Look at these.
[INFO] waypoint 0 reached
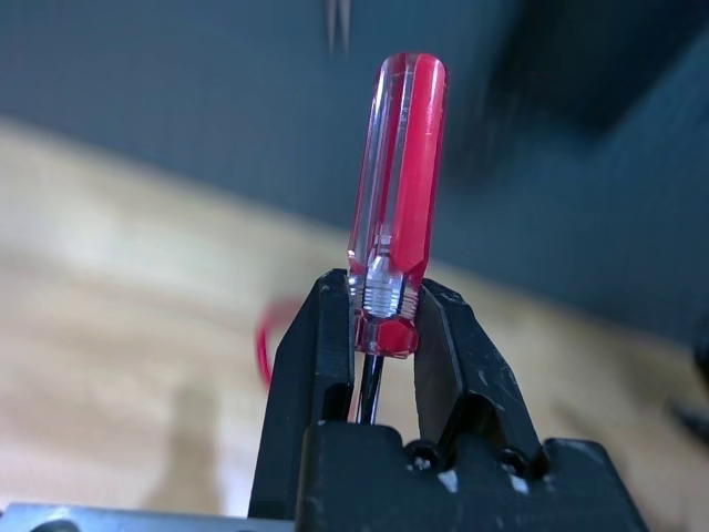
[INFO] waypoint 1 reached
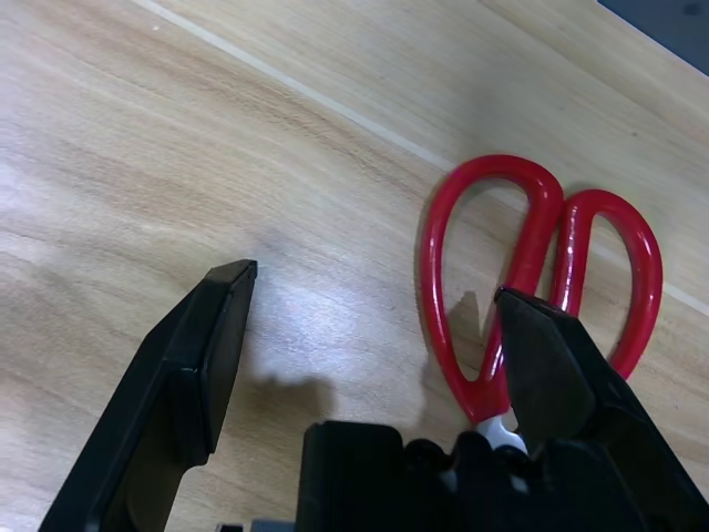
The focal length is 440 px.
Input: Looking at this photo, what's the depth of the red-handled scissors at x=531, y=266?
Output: Around 137 mm.
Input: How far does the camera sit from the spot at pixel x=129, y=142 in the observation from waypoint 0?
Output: I'd estimate 325 mm.
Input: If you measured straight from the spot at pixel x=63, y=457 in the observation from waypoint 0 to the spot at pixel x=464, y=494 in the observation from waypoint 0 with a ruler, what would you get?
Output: Around 229 mm, point to point.
